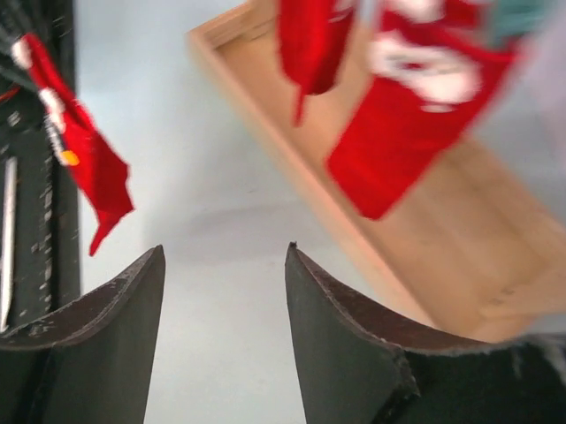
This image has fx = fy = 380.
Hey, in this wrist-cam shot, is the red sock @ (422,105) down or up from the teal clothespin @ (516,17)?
Down
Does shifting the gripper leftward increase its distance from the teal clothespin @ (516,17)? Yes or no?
Yes
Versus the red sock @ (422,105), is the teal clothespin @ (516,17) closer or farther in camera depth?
Closer
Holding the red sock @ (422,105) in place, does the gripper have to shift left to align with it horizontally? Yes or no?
No
